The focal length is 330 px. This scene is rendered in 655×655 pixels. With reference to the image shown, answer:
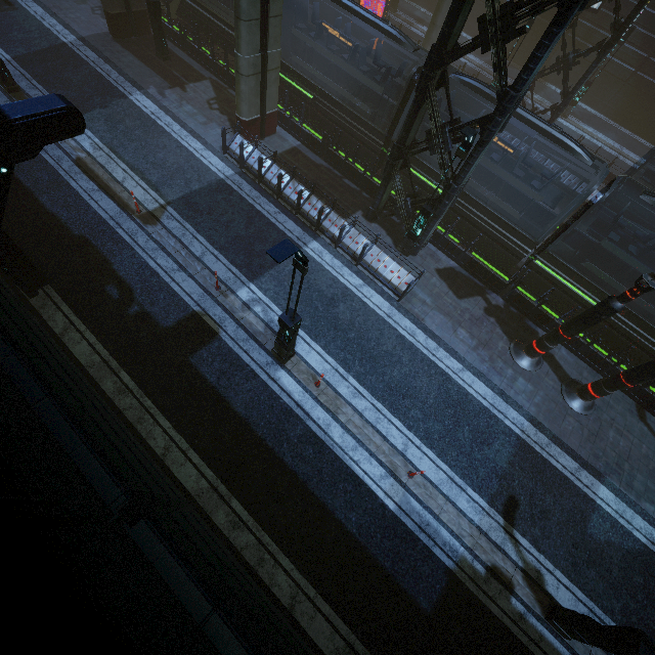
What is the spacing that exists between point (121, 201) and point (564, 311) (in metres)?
19.3

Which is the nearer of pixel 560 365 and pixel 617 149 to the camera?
pixel 560 365

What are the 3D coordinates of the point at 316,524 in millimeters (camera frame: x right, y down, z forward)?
(-294, 5381, 8945)

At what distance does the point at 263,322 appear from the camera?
1162cm

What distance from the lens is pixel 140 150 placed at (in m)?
14.5

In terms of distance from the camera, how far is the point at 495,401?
12.0 meters

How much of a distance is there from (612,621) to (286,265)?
590 inches

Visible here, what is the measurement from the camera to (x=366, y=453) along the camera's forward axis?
10156mm

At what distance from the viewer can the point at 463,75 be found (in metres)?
13.0

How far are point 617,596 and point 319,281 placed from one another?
1352 cm

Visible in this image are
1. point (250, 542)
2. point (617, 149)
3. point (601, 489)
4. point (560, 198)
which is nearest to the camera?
point (250, 542)

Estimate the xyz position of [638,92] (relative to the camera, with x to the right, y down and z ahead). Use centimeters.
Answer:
(2413, -1824, 2544)

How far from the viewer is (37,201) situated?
1212 centimetres

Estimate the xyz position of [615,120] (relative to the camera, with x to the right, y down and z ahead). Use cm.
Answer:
(2386, -1717, 2712)

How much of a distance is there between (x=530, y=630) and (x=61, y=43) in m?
31.1

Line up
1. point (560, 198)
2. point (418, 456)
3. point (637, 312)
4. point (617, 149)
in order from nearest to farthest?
point (418, 456) → point (637, 312) → point (560, 198) → point (617, 149)

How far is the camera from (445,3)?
2008 cm

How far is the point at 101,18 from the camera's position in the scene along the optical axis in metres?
19.0

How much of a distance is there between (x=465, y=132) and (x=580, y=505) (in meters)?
12.3

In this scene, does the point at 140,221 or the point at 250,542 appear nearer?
the point at 250,542

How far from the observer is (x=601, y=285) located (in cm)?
1428

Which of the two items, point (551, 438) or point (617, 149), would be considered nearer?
point (551, 438)

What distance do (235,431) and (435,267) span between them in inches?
422
